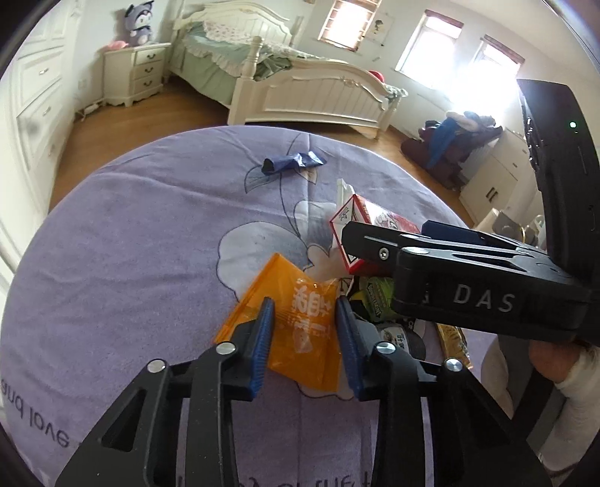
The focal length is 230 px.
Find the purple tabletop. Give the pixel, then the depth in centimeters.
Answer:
(131, 232), 12.4 centimeters

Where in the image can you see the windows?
(428,45)

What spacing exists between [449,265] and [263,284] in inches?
3.72

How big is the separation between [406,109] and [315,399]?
3636mm

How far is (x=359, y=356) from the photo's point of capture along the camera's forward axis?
77mm

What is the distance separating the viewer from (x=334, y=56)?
8.766ft

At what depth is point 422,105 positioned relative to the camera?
2.462 m

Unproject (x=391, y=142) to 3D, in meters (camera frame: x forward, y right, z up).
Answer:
(2.496, 1.112, 1.341)

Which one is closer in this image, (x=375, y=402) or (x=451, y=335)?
(x=375, y=402)

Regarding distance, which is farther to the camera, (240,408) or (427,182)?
(427,182)

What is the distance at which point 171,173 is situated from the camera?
16.7 cm

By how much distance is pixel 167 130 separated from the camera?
121.9 centimetres

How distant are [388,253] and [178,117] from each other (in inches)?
74.54

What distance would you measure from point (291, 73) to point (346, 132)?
1.101 meters

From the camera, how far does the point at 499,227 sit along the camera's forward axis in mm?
520

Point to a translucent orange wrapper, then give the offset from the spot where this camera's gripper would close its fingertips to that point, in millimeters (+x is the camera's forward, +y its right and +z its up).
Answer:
(300, 322), offset (-13, 0, -3)

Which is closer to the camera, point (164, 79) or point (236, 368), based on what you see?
point (236, 368)

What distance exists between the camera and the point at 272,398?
101 millimetres

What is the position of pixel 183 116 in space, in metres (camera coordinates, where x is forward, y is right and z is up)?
(1.399, -0.910, 1.034)

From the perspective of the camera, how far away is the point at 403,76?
8.062 ft
